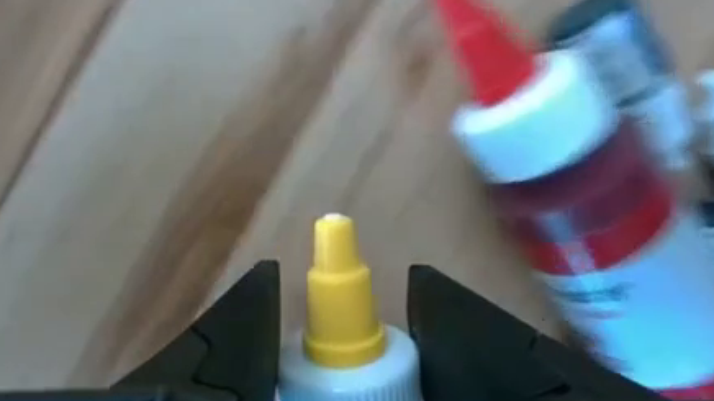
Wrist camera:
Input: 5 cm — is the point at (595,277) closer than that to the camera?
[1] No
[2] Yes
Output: 1
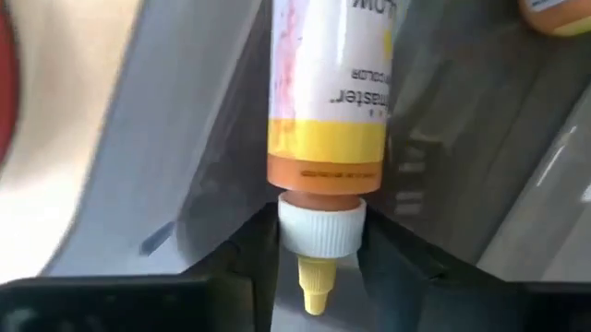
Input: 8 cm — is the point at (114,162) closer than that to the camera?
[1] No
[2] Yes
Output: 1
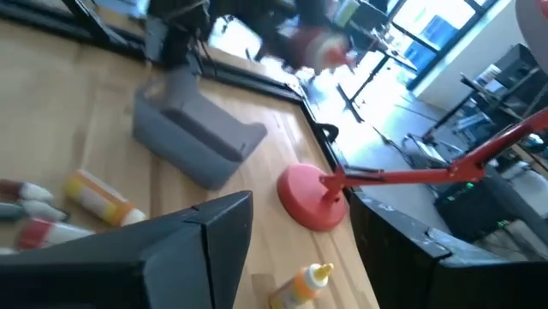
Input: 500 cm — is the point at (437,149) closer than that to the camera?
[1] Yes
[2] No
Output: 1
